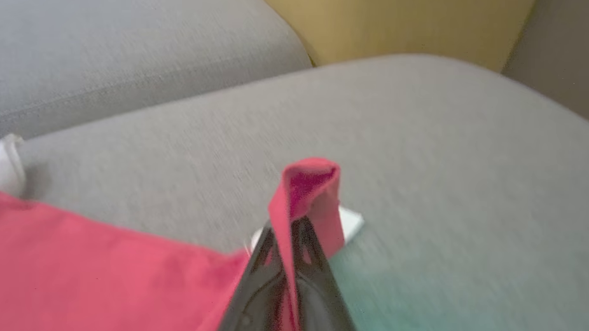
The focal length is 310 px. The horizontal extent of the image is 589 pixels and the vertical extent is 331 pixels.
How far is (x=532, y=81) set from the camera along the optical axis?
0.529 metres

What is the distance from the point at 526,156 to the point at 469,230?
8.3 centimetres

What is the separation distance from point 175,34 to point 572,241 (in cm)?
43.7

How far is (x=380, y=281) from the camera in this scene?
12.9 cm

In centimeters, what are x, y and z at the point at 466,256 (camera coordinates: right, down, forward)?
(7.7, 4.1, 13.7)

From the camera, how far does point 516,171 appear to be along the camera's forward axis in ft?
0.604

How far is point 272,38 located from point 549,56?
16.65 inches

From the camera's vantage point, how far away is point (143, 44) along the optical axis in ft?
1.287

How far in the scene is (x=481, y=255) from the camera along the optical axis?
0.138m

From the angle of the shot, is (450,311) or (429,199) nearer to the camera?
(450,311)

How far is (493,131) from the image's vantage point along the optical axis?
8.56 inches

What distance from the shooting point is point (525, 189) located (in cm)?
17.3

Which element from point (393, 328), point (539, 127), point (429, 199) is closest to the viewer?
point (393, 328)

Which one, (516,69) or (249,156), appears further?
(516,69)

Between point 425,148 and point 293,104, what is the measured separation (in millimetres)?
103

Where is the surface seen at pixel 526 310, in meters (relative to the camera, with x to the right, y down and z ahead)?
(0.092, 0.057, 0.119)

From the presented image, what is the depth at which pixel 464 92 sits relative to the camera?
10.34 inches

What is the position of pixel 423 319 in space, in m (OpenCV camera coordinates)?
(0.050, 0.060, 0.117)

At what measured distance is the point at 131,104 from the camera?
1.172 feet

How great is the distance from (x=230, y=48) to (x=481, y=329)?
0.389 m

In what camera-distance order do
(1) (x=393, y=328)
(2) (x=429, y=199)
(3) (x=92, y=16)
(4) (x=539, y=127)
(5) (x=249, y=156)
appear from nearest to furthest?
1. (1) (x=393, y=328)
2. (2) (x=429, y=199)
3. (5) (x=249, y=156)
4. (4) (x=539, y=127)
5. (3) (x=92, y=16)

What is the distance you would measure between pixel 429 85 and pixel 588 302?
19.3cm
